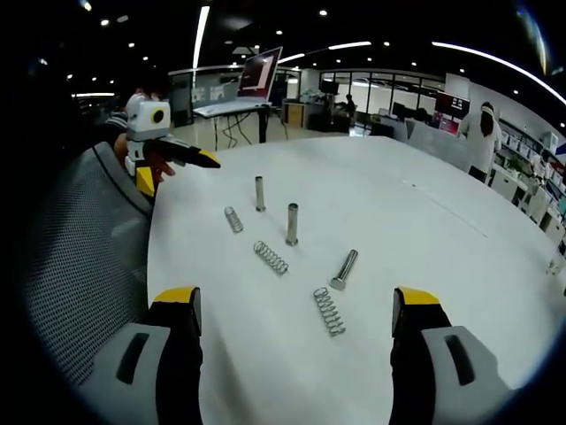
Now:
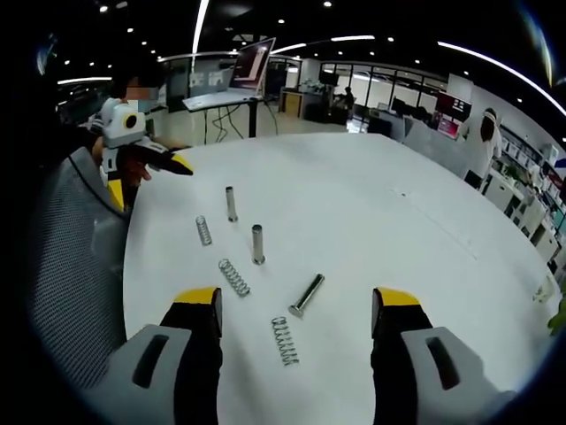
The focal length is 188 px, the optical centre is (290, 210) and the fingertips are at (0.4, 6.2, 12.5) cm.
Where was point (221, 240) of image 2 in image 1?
[251, 227]
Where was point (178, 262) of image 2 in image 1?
[209, 249]
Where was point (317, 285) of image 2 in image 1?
[352, 260]
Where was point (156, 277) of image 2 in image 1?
[185, 265]
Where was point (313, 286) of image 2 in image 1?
[349, 260]
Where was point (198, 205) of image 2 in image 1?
[223, 199]
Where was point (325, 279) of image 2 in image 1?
[358, 254]
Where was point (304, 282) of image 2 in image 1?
[340, 257]
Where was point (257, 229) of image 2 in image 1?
[294, 208]
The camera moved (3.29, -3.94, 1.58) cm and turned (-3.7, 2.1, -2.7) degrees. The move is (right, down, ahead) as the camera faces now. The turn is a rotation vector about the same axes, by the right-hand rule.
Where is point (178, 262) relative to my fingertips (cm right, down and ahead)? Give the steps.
Match in image 1: (209, 249)
Lens distortion: too large to triangulate
Estimated depth ≈ 21.7 cm
Right of the camera ≈ -15.4 cm
Down from the camera ≈ 7.2 cm
Offset = (right, down, depth) - fingertips = (-15.4, 7.2, 21.7) - (0.4, 6.2, 12.5) = (-15.8, 1.0, 9.2) cm
Between the fingers? no
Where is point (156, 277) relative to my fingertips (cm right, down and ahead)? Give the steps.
Match in image 1: (185, 265)
Lens distortion: too large to triangulate
Estimated depth ≈ 19.0 cm
Right of the camera ≈ -17.9 cm
Down from the camera ≈ 8.9 cm
Offset = (right, down, depth) - fingertips = (-17.9, 8.9, 19.0) - (0.4, 6.2, 12.5) = (-18.3, 2.7, 6.5) cm
Between the fingers? no
